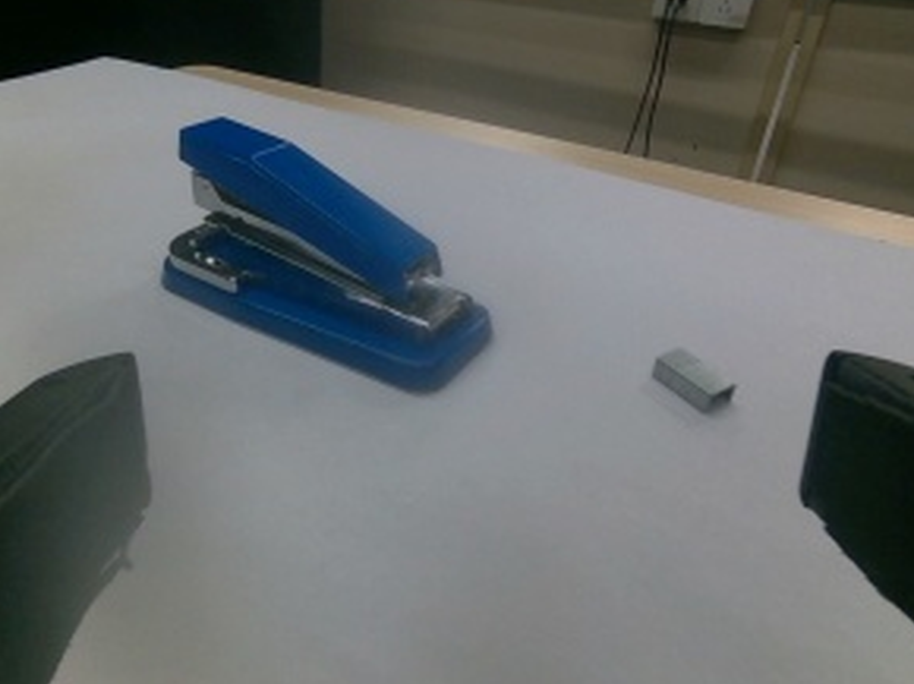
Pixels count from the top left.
1. Depth reading at the blue stapler at x=297, y=260, in m?
0.253 m
2. Depth reading at the blue top cover at x=288, y=190, in m?
0.241 m
3. Can the hand, opened 0.013 m, get around the blue top cover at x=288, y=190?
no
